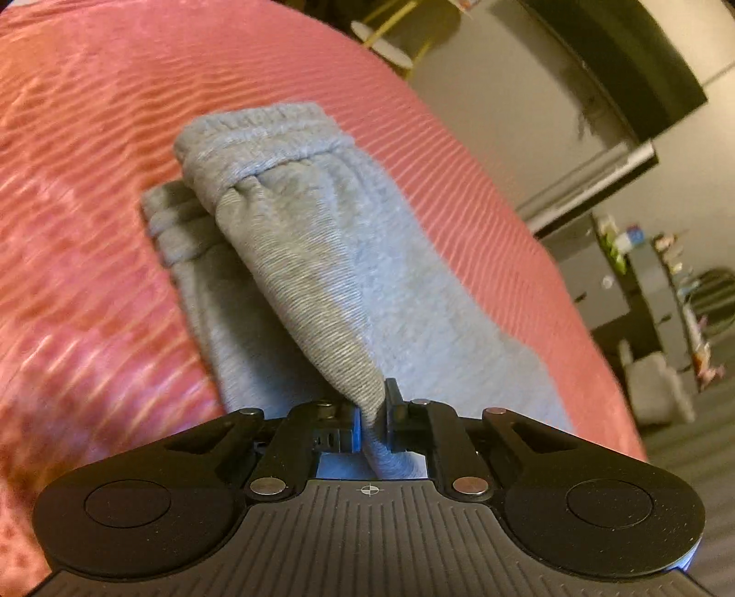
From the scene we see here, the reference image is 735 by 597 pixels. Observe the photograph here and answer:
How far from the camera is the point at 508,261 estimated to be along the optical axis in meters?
0.408

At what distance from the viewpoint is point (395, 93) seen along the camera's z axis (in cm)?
42.0

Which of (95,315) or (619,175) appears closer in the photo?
(95,315)

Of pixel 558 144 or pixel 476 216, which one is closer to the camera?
pixel 476 216

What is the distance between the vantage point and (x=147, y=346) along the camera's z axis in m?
0.137

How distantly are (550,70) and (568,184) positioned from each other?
25.57 inches

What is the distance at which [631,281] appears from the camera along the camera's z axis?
132.6cm

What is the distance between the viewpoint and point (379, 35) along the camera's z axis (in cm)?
121.4

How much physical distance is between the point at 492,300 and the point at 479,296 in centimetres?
2.2

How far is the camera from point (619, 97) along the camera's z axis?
1.097 m

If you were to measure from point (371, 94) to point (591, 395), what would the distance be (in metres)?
0.554

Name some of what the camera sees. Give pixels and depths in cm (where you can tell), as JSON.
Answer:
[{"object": "dark screen", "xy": [620, 69]}, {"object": "grey knit pants", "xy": [322, 257]}, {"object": "red ribbed bedspread", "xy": [92, 193], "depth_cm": 13.9}, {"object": "small round table", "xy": [381, 46], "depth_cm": 133.4}]

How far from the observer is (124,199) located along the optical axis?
5.99 inches

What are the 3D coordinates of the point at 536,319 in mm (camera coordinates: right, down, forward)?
(208, 15, 398)

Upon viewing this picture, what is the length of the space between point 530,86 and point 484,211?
1.584 metres

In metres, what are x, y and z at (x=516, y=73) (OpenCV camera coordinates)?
(0.765, -1.249, 1.384)

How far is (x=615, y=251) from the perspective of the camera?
135.3 centimetres

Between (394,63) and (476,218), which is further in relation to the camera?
(394,63)
